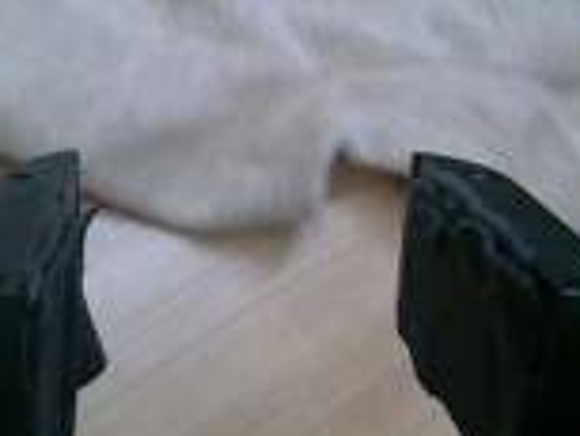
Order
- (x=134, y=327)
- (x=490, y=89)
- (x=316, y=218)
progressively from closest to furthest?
(x=134, y=327)
(x=316, y=218)
(x=490, y=89)

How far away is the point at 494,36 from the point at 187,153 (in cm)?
8.2

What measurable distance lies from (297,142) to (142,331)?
5.2 cm

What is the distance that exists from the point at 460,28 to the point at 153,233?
0.090 metres

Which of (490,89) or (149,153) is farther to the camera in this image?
(490,89)

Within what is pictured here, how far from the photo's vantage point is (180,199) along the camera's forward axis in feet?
0.524

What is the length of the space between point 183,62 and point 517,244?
0.103 meters

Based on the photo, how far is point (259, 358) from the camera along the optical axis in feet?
0.506

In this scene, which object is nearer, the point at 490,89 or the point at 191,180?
the point at 191,180

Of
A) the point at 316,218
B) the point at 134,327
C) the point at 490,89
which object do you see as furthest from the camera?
the point at 490,89

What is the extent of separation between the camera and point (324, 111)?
0.177 m

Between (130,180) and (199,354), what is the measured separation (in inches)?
1.42

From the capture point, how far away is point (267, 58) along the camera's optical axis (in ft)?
0.584

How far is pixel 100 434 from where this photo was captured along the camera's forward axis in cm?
14.0

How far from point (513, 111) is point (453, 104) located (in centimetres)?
1.4

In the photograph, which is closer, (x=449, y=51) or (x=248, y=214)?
(x=248, y=214)

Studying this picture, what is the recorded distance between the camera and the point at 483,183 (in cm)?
10.0

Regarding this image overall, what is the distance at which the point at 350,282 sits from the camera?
0.166 meters

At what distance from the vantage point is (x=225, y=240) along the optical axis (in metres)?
0.160

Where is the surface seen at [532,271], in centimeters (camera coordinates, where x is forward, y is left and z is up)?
(8.1, -2.2, -0.5)

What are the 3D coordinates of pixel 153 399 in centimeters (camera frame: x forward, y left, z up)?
(14.5, 2.5, -3.2)

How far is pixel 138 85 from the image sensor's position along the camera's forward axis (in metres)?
0.166

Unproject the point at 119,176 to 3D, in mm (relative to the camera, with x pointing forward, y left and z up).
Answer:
(157, 33, 8)
